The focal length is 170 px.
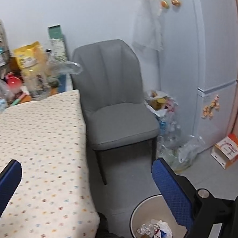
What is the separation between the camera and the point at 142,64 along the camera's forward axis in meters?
1.320

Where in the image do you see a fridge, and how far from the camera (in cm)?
(193, 40), 83.5 cm

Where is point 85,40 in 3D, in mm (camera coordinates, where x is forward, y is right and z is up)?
(1101, -231, 577)

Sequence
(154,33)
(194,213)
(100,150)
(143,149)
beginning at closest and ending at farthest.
(194,213)
(100,150)
(154,33)
(143,149)

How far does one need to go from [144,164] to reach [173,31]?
1.000m

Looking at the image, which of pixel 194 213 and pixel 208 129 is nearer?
pixel 194 213

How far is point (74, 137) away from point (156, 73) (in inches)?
43.78

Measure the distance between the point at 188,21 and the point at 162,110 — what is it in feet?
2.213

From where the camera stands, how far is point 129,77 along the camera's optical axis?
1.134 meters

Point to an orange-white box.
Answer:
(227,150)

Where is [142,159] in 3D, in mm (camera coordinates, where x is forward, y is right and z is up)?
(1320, 201, -331)

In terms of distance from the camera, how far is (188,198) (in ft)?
0.250

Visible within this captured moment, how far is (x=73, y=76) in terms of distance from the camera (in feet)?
3.406

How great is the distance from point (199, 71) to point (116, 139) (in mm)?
648

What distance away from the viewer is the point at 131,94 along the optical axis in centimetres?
118.7

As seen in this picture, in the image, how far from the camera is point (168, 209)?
63.9cm

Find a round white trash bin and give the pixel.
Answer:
(155, 226)

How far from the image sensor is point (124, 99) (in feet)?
4.012

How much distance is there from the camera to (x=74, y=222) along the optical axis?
0.266 m

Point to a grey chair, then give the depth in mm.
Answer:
(118, 100), 1226 mm

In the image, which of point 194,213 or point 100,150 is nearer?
point 194,213
